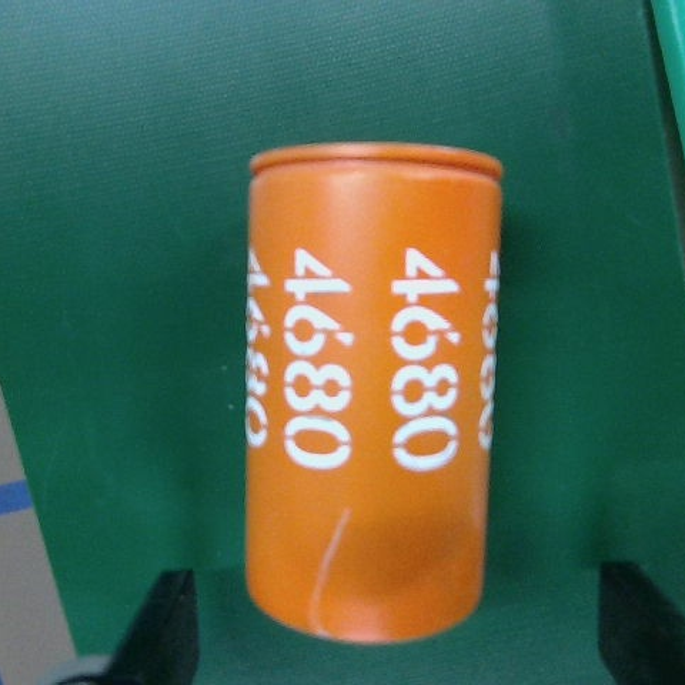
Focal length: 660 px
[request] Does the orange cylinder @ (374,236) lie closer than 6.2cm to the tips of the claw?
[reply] No.
